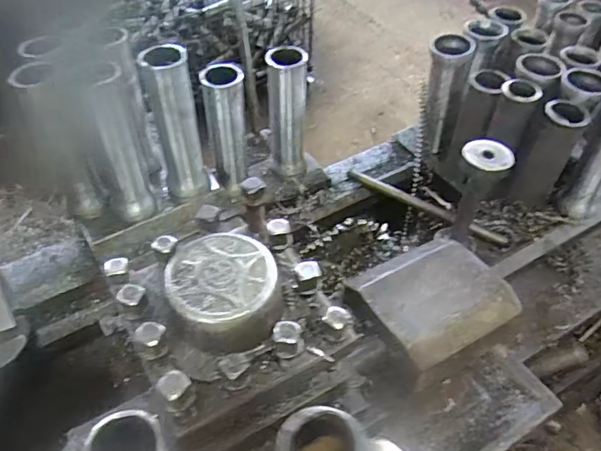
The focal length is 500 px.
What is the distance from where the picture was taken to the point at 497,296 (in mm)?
506

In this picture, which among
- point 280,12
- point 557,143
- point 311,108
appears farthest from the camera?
point 311,108

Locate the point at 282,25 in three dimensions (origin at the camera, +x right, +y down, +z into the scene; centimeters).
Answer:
(-8.1, -87.1, 219.3)

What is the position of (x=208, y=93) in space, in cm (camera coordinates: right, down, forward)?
(-11.5, -16.3, 61.6)

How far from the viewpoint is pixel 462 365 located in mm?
557

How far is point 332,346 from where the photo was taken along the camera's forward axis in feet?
1.269

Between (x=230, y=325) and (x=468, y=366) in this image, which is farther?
(x=468, y=366)

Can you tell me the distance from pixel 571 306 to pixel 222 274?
582 millimetres

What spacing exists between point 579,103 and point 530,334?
1.027ft

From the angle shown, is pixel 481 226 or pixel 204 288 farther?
pixel 481 226

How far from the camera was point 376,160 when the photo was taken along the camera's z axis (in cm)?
84.3

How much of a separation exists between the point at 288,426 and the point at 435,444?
255mm

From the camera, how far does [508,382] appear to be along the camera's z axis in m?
0.556

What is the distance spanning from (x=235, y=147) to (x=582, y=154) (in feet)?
1.523

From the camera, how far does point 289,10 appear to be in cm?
216.6

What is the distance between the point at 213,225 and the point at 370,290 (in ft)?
0.586

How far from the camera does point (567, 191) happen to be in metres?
0.715

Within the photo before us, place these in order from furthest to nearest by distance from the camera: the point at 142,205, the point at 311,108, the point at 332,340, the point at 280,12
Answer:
the point at 311,108 → the point at 280,12 → the point at 142,205 → the point at 332,340

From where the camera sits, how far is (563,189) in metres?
0.714

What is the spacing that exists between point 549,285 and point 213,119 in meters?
0.533

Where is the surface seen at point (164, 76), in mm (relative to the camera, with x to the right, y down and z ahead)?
(-147, -161, 536)

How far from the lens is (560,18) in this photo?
816 millimetres

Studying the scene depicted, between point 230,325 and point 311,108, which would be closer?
point 230,325
